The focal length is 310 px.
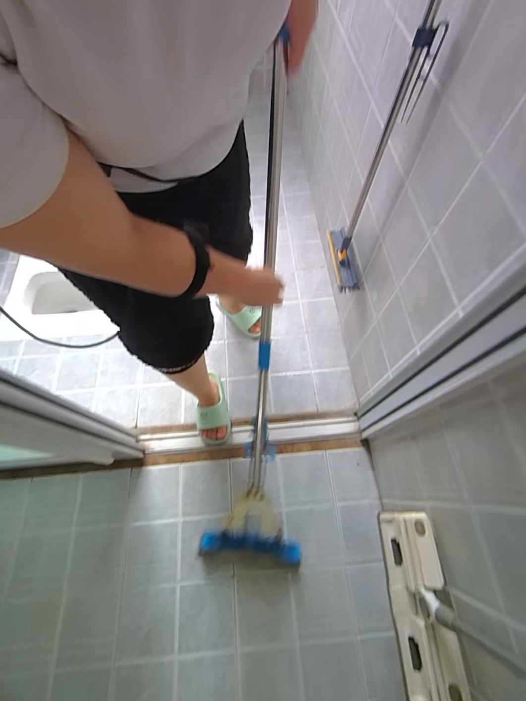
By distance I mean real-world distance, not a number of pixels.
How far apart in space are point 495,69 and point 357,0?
63.3 centimetres

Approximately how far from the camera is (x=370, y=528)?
0.834m

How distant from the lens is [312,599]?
787mm

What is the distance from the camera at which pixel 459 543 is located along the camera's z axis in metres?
0.546

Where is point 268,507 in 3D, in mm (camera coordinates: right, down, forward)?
(15, 403, 787)

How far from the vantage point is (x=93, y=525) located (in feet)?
2.825

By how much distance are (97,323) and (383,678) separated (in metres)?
1.559

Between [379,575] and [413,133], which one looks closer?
[413,133]

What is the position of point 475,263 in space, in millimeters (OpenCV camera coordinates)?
(312, -128, 450)

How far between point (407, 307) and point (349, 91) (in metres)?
0.661

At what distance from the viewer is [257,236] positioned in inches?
29.78

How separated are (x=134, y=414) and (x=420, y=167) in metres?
0.995

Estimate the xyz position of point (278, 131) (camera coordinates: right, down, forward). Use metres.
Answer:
(0.024, -0.333, 0.466)

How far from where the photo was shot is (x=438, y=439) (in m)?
0.588

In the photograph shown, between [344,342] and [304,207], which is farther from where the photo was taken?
[304,207]

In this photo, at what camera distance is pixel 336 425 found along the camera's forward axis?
96.8 cm

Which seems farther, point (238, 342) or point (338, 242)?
point (238, 342)

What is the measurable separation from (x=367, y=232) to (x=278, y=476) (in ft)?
2.424

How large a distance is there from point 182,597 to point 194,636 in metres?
0.086

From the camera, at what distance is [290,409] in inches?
39.38

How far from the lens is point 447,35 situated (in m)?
0.457

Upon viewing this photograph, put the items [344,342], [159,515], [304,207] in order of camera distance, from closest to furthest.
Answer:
[159,515], [344,342], [304,207]

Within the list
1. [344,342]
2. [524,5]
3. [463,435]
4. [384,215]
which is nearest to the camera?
[524,5]
